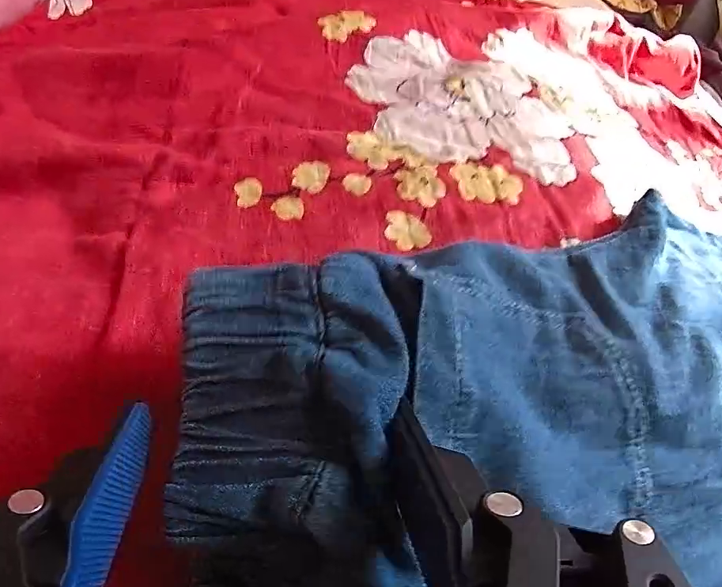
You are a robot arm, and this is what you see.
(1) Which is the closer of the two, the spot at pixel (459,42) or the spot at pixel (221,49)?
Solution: the spot at pixel (221,49)
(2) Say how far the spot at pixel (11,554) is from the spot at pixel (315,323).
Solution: 8.7 centimeters
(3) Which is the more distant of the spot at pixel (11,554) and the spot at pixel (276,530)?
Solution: the spot at pixel (276,530)
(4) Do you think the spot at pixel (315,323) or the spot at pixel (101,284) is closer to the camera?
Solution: the spot at pixel (315,323)
